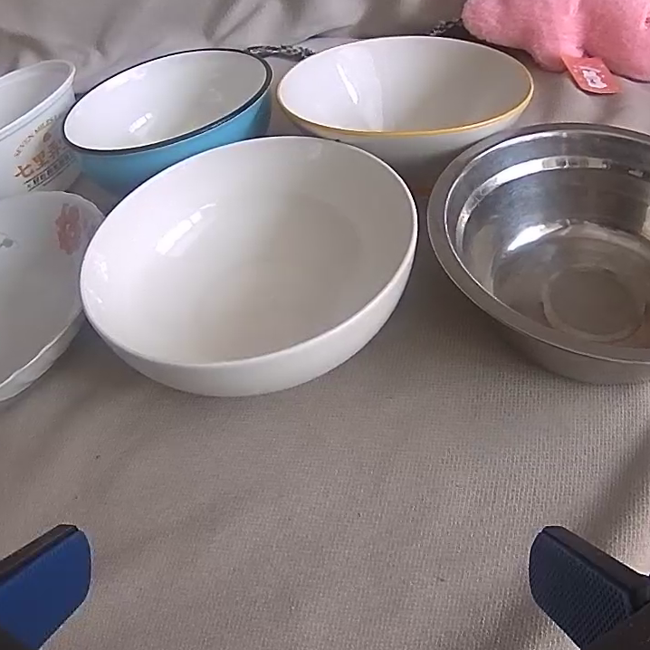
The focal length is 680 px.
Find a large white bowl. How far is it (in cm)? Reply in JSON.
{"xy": [254, 264], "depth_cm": 36.9}
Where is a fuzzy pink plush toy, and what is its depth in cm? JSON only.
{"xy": [632, 7], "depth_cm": 44.4}
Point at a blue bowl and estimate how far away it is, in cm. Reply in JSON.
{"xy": [169, 109], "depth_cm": 45.4}
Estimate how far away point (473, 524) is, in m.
0.268
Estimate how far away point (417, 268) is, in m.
0.363
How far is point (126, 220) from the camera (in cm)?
34.5
